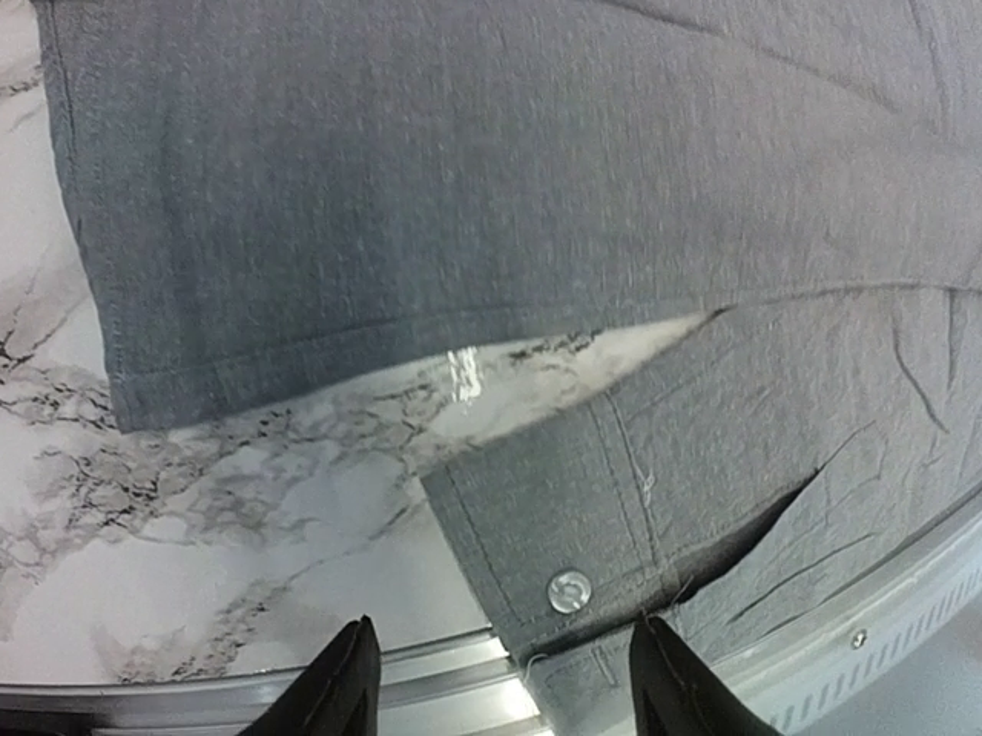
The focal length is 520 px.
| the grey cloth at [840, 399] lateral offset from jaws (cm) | right 11 |
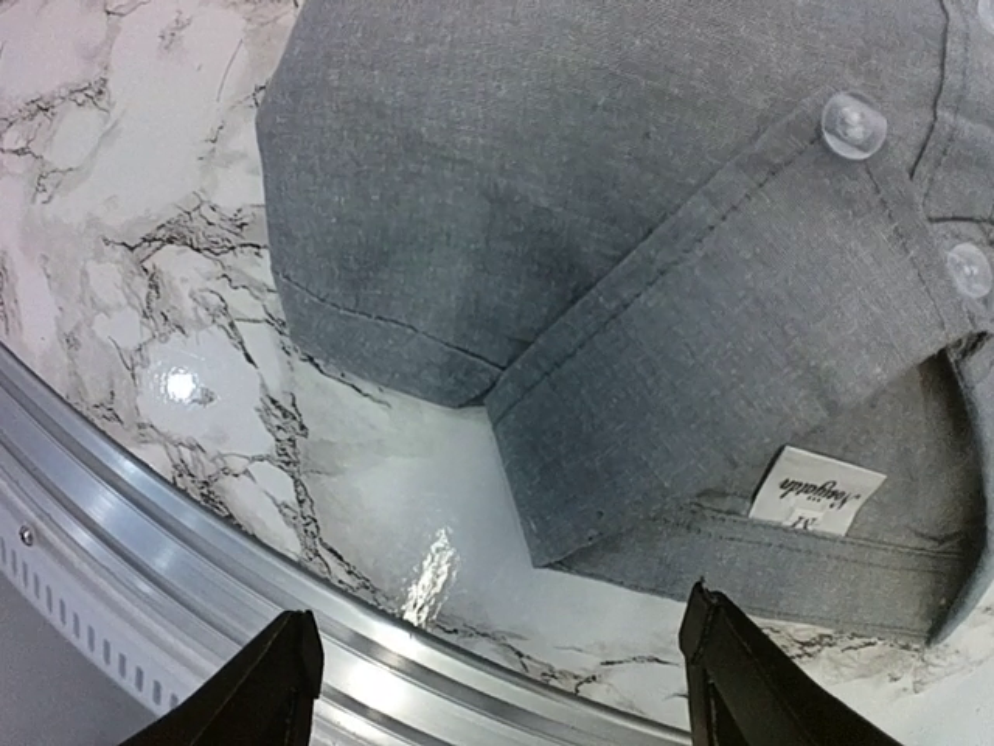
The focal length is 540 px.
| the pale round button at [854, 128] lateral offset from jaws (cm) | right 6 |
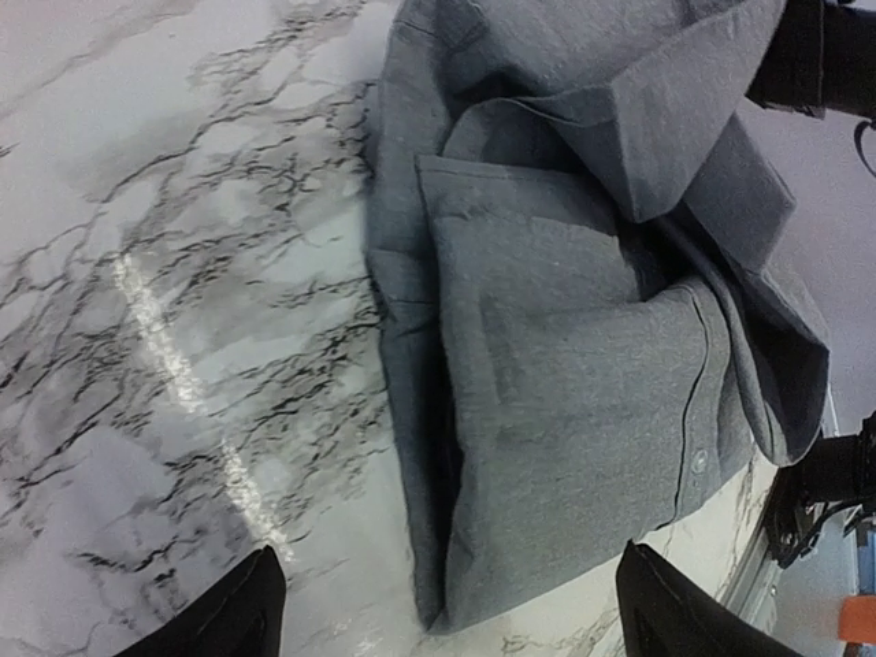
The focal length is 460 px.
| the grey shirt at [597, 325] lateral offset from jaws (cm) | right 5 |
